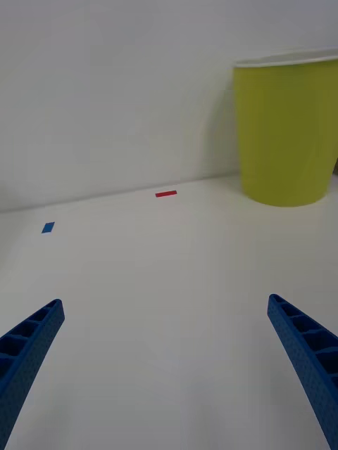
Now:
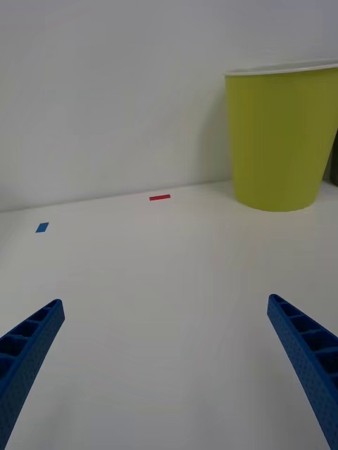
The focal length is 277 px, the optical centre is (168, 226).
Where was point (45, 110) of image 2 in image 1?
[47, 107]
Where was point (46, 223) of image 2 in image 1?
[52, 223]
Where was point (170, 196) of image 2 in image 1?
[176, 192]
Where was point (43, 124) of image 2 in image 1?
[45, 121]
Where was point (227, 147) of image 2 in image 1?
[234, 140]
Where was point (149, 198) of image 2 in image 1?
[155, 195]
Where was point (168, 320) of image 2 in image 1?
[183, 324]
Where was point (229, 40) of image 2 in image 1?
[236, 29]
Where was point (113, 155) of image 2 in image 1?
[118, 152]
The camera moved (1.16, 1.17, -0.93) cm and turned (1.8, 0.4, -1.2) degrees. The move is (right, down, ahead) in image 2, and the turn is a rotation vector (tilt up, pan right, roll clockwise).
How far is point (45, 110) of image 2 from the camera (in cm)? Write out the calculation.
In image 1: (47, 107)
Lens distortion: small
Corrected for the turn = (47, 107) rotated by (-1.8, -0.4, 1.2) degrees = (49, 114)
Parallax in x = 49 - 45 = 4 px, too small to triangulate
Estimated depth ≈ 52.7 cm
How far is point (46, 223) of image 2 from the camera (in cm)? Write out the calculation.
In image 1: (52, 223)
Lens distortion: small
Corrected for the turn = (52, 223) rotated by (-1.8, -0.4, 1.2) degrees = (50, 229)
Parallax in y = 229 - 223 = 6 px, too small to triangulate
Estimated depth ≈ 55.2 cm
